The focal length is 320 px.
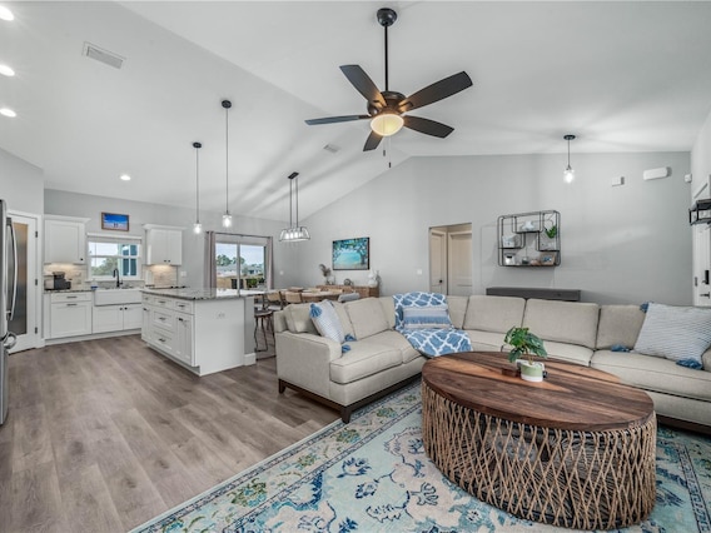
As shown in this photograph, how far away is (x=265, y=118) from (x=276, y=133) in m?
0.44

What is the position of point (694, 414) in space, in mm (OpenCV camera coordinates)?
(2379, 1043, 2264)

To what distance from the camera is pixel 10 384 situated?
3380mm

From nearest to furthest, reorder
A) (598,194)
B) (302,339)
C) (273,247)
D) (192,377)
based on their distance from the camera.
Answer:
(302,339)
(192,377)
(598,194)
(273,247)

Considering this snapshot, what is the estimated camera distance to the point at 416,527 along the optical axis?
1545 millimetres

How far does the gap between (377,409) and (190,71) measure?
3901 millimetres

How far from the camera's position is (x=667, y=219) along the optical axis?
13.9 ft

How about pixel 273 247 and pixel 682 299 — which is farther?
pixel 273 247

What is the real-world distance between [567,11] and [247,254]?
7721 mm

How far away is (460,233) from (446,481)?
597cm

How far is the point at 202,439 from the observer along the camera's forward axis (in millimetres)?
2335

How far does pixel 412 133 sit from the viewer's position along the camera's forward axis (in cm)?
520

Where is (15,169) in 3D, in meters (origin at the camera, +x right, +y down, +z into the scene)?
(-4.92, -1.40, 4.52)

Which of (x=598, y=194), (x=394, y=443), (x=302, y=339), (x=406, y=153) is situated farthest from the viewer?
(x=406, y=153)

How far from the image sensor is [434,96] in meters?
2.36

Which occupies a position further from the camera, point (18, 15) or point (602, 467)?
point (18, 15)

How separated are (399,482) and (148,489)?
1449 millimetres

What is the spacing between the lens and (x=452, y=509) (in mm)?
1655

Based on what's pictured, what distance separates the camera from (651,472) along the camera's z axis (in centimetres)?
166

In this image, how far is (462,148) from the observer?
5426 mm

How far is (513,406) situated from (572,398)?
0.39 m

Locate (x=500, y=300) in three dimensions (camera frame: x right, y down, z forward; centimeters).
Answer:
(179, 43, 396)

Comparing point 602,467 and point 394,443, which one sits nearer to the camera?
point 602,467
